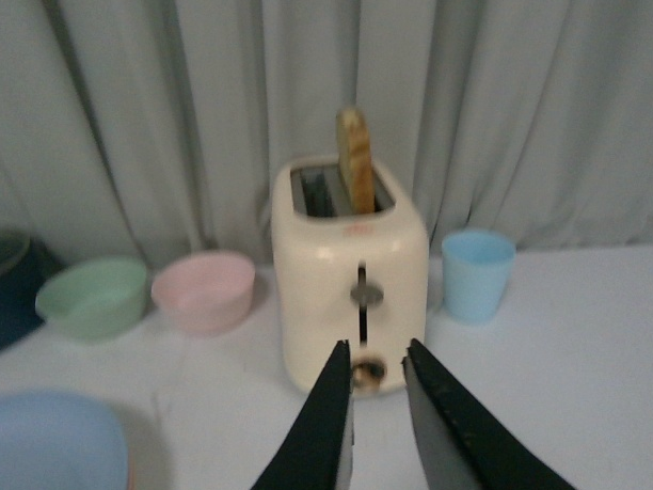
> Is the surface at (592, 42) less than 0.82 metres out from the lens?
yes
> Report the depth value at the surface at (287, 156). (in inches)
19.0 inches
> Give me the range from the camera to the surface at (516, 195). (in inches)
21.2 inches
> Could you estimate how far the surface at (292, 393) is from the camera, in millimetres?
392 millimetres
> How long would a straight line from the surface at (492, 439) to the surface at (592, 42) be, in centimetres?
51.8 centimetres
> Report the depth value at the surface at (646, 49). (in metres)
0.446 metres
